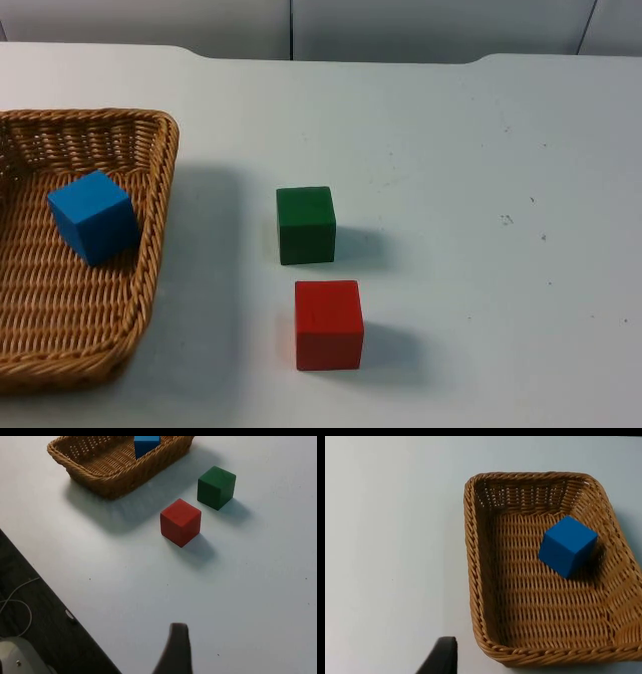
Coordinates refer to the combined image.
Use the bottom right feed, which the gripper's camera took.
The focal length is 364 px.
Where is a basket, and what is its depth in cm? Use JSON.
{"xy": [472, 568], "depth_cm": 42.2}
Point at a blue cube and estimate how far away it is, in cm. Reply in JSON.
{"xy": [567, 545], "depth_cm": 45.2}
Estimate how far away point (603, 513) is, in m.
0.50
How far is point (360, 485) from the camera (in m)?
0.61
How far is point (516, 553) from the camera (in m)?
0.52
